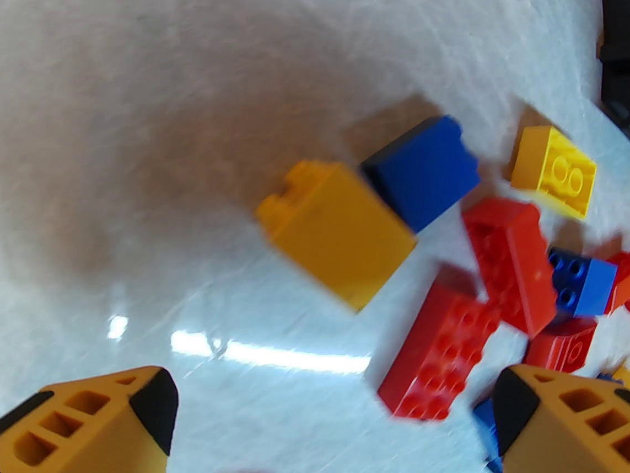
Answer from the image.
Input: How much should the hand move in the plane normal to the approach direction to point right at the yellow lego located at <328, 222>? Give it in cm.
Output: right by 0.7 cm, up by 2.7 cm
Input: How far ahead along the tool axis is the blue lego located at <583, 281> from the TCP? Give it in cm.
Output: 5.2 cm
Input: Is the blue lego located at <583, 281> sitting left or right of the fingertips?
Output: right
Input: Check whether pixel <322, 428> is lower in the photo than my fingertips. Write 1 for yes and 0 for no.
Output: 1
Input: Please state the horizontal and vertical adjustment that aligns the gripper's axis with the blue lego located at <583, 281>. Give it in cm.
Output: right by 14.2 cm, down by 2.4 cm
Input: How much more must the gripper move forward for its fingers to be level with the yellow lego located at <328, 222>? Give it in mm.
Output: 35 mm
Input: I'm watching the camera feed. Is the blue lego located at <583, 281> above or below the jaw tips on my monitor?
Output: above
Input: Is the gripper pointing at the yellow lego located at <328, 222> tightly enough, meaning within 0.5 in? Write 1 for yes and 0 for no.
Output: 0
